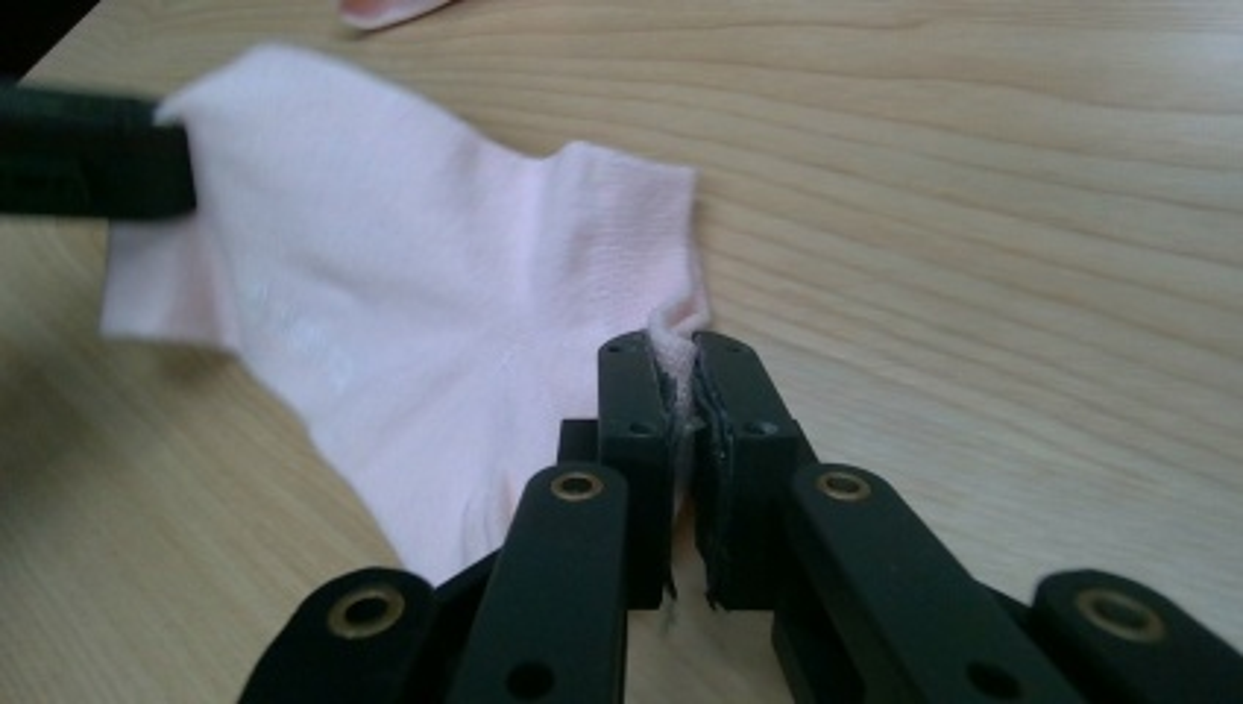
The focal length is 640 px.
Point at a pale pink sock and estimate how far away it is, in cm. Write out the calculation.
Pixel: (417, 268)
Opposite edges: (350, 482), (461, 120)
Size in pixels = √((461 - 350)² + (482 - 120)²) = 379 px
Actual size ≈ 7.5 cm
Distance = focal length · actual size / size in pixels = 640 · 7.5 / 379 = 12.7 cm
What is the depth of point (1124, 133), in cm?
11.1
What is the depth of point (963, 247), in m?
0.112
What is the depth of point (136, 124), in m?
0.132
